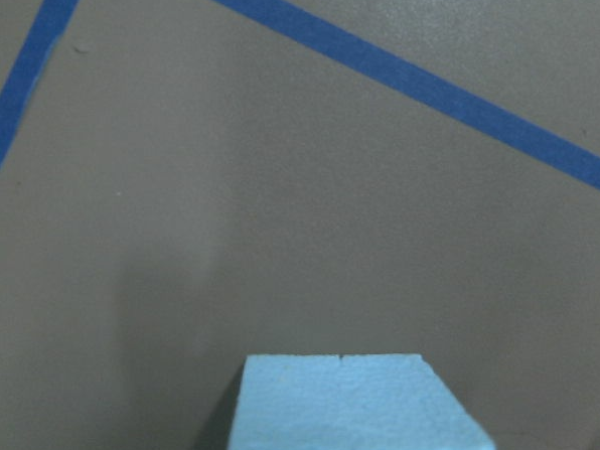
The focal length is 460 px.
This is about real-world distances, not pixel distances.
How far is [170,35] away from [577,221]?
0.500ft

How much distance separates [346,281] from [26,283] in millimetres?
106

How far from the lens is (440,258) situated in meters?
0.160

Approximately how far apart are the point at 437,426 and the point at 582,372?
0.294ft

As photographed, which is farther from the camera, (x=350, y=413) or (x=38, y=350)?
(x=38, y=350)

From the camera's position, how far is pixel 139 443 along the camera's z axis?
159 mm

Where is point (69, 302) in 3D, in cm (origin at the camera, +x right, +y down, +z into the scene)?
(-7.6, 2.6, 15.5)

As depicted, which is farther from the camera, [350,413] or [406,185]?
[406,185]

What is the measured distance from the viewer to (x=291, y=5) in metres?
0.152

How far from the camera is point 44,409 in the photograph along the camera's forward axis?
0.157 meters

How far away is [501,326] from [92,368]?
0.463 feet

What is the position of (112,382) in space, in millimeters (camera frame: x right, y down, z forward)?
(-63, 53, 157)

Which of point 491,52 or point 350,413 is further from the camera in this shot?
point 491,52

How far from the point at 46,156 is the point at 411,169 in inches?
4.75

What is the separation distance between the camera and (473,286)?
0.161 metres

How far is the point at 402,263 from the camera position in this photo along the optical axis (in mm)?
160

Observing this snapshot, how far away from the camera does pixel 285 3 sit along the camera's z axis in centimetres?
15.1

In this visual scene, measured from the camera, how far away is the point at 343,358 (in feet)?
0.514

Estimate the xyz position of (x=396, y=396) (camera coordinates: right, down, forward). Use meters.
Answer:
(0.026, 0.046, 0.126)

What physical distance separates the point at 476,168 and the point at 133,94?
118 millimetres

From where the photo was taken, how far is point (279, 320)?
6.25 inches
